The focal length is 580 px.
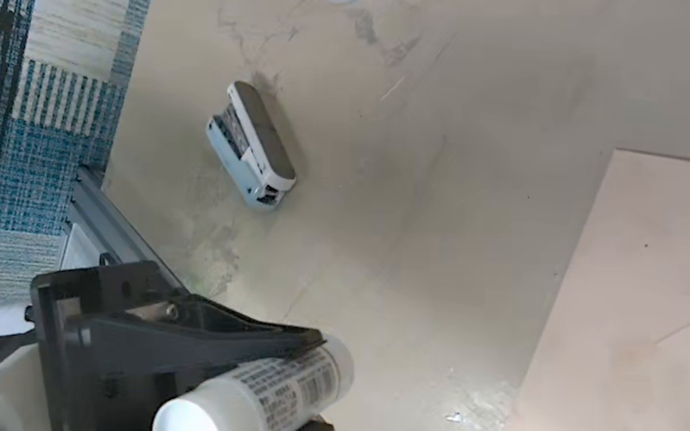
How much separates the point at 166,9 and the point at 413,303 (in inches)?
16.69

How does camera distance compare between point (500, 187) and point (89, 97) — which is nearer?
point (500, 187)

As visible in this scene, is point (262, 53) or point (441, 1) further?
point (262, 53)

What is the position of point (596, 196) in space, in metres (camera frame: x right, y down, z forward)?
(0.118, -0.005, 0.334)

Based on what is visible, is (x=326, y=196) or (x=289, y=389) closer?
(x=289, y=389)

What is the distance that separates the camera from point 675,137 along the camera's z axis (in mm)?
318

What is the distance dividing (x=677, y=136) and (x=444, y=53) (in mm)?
136

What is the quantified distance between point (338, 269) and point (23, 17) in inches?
18.89

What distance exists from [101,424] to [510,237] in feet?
0.810

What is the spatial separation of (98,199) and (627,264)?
0.577m

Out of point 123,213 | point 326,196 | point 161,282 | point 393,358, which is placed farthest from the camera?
point 123,213

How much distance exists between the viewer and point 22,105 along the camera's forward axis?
66.2cm

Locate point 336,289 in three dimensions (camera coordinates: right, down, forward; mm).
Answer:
(-10, 52, 430)

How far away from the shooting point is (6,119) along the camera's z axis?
0.655 meters

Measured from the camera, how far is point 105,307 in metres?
0.218

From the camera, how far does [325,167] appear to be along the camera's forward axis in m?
0.453

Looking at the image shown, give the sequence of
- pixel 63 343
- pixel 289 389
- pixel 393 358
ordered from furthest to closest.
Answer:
1. pixel 393 358
2. pixel 63 343
3. pixel 289 389

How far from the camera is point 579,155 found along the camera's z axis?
0.343 meters

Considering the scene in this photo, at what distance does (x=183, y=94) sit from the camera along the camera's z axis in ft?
1.938

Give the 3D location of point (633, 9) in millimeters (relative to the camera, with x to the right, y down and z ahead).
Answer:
(129, -87, 339)

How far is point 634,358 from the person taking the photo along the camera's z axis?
311mm

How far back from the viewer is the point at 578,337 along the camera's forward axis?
1.074 feet

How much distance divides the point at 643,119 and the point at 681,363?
107mm
